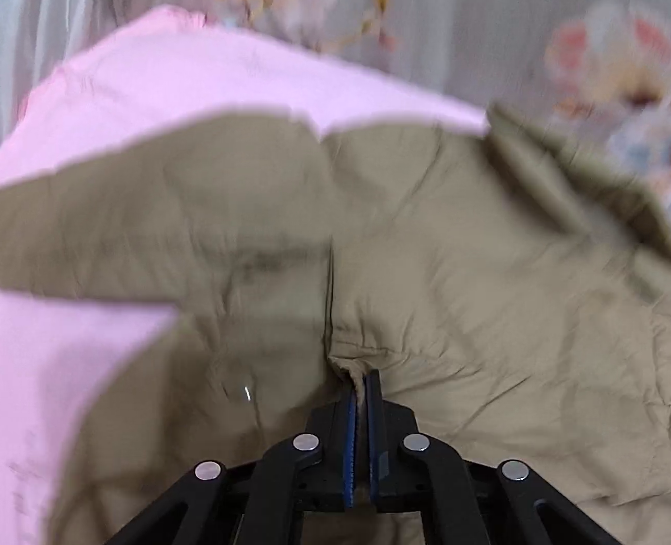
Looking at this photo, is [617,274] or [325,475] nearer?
[325,475]

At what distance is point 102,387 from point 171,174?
12.0 cm

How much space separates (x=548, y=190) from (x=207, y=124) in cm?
24.5

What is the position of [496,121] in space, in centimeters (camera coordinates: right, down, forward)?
(12.4, -12.3, 20.8)

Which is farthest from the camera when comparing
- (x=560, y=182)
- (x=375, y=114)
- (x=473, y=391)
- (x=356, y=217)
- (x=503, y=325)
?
(x=375, y=114)

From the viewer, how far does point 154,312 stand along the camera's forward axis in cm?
14.6

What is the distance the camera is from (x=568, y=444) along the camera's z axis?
10.1cm

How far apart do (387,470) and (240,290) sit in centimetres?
9.8

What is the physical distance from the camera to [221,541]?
46 millimetres

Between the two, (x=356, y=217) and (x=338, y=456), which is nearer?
(x=338, y=456)

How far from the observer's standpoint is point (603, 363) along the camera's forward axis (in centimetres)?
13.0

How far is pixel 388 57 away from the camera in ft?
1.157

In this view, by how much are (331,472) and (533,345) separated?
4.86 inches

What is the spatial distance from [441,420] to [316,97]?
313mm

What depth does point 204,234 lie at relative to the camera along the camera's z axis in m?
0.145

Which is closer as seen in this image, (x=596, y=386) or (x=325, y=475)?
(x=325, y=475)

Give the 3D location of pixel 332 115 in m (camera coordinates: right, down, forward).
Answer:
(-0.005, -0.153, 0.284)

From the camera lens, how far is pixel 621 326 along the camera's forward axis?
14.5cm

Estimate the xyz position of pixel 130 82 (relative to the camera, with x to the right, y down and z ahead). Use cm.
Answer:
(-22.7, -21.0, 24.7)

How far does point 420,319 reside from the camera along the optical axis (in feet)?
0.439

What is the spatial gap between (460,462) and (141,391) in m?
0.113

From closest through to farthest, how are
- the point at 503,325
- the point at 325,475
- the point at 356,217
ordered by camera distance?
the point at 325,475
the point at 503,325
the point at 356,217

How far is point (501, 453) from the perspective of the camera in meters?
0.100
